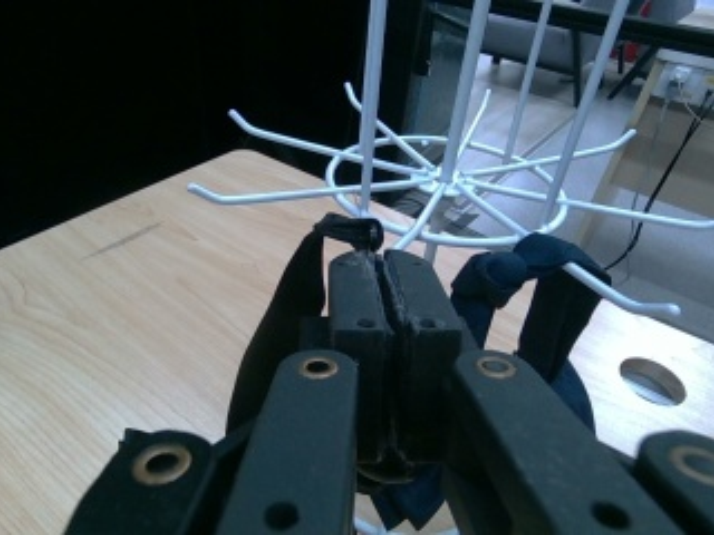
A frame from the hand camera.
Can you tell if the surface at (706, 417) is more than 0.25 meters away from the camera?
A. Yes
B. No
A
